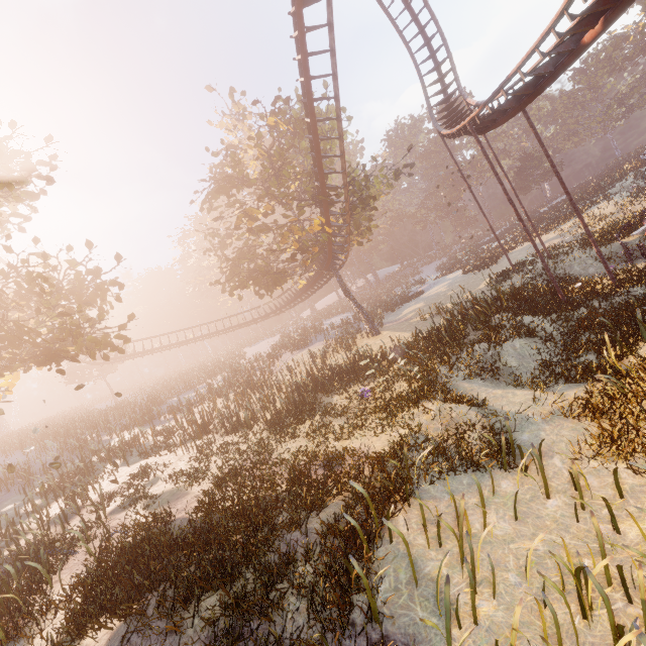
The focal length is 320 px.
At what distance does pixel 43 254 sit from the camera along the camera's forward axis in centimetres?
949

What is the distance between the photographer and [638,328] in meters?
10.8

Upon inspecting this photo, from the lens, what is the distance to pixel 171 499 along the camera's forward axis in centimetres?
1155

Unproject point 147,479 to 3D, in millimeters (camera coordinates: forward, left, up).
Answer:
(14117, 7654, -6860)

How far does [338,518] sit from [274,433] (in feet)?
23.3

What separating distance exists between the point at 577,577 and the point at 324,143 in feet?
85.0

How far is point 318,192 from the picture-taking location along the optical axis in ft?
67.7

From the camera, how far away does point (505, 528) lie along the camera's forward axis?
6156 mm

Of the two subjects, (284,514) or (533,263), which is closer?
(284,514)

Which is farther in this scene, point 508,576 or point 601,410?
point 601,410

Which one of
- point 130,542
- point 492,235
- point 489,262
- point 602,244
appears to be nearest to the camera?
point 130,542

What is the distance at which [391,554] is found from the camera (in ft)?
19.4

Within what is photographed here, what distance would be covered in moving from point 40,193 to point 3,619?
1548 centimetres

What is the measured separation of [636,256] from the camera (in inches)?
658

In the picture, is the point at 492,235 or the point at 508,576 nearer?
the point at 508,576

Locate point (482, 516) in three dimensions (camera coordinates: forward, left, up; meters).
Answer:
(6.52, -3.23, -3.90)

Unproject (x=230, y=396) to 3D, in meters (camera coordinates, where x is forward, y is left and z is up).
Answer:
(21.89, 6.26, -4.96)

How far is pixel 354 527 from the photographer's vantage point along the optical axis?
6492 millimetres

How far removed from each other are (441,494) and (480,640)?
315 cm

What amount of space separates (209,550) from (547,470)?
7.92 m

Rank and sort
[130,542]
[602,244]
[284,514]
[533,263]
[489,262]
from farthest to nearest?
[489,262] → [533,263] → [602,244] → [130,542] → [284,514]

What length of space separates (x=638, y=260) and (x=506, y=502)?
17.0 metres

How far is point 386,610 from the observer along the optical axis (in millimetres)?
4898
